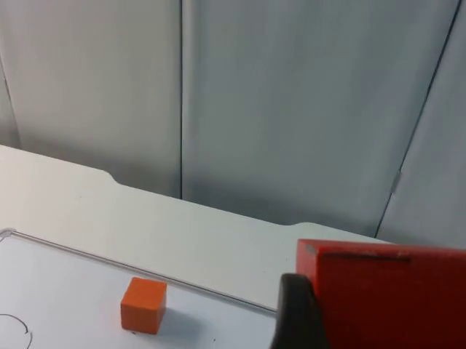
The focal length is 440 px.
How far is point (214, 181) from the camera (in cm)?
88.9
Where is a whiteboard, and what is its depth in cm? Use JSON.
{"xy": [65, 294], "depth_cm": 64.2}
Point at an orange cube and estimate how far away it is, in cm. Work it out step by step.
Location: (144, 298)
Edge pixels: (138, 330), (147, 279)
Size in the image = sqrt((147 - 138)^2 + (330 - 279)^2) = 52 px
Physical size ≈ 6.8 cm
Distance from the camera = focal length * physical size / size in the image = 440 * 6.8 / 52 = 57.5 cm
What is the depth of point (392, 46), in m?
0.639
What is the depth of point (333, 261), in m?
0.105
